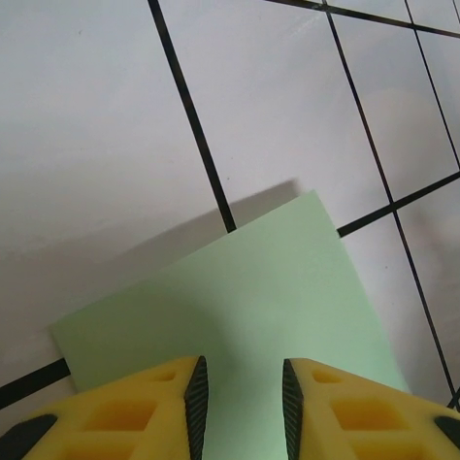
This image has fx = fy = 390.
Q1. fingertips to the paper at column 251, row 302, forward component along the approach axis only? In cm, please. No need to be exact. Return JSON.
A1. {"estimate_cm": 3}

